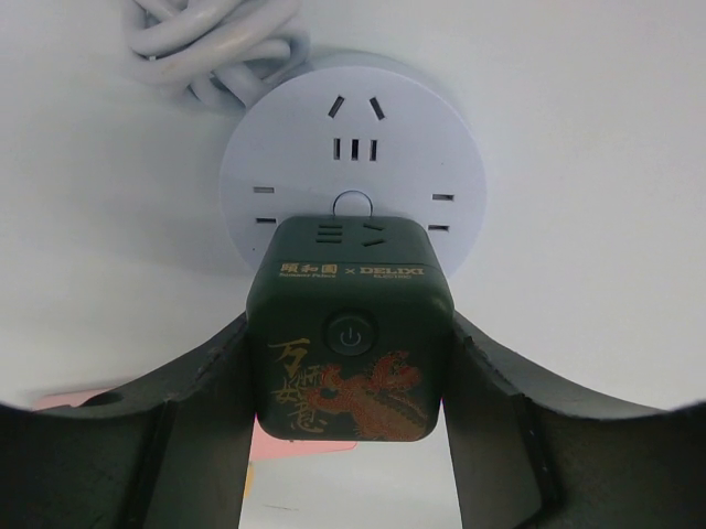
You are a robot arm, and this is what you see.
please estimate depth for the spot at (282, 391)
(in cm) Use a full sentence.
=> Along the camera's viewing axis, the spot at (282, 391) is 12.2 cm out.
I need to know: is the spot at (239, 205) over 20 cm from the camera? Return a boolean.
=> false
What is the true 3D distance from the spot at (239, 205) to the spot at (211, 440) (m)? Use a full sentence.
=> The segment joining the spot at (239, 205) and the spot at (211, 440) has a length of 0.093 m.
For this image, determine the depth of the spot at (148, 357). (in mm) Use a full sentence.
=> The z-distance from the camera to the spot at (148, 357) is 242 mm.
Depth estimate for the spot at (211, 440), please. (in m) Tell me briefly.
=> The spot at (211, 440) sits 0.091 m from the camera.
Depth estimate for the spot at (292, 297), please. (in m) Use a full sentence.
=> In camera coordinates, the spot at (292, 297) has a depth of 0.112 m.
